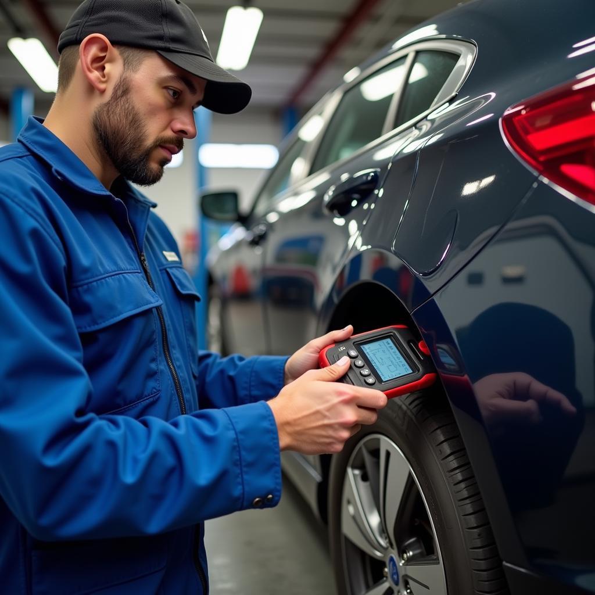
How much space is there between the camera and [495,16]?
111 centimetres

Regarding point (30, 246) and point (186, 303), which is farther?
point (186, 303)

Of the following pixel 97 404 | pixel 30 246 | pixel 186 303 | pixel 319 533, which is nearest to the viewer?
pixel 30 246

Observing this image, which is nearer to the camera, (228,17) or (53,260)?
(53,260)

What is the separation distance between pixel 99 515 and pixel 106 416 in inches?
5.6

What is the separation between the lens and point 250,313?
254cm

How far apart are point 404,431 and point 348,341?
19cm

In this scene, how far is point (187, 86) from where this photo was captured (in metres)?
1.08

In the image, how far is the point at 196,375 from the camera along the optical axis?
4.02 feet

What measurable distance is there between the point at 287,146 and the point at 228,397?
1575 millimetres

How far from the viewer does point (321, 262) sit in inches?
59.7

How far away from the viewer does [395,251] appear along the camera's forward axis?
1076 mm

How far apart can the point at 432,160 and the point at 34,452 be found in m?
0.75

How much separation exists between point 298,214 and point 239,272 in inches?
39.7

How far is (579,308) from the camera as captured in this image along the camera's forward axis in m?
0.73

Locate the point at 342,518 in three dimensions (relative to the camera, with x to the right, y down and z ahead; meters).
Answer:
(0.10, 0.50, 1.36)

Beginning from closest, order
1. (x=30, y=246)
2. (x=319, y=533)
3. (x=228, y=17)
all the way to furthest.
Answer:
(x=30, y=246) < (x=319, y=533) < (x=228, y=17)

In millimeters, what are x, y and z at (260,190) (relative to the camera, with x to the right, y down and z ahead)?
(-184, -524, 2936)

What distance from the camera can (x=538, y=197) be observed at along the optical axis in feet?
2.55

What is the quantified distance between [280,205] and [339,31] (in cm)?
757

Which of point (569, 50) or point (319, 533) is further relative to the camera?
point (319, 533)

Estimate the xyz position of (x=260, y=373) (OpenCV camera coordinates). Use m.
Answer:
(-0.08, 0.17, 1.29)

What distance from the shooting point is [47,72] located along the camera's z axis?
8695mm
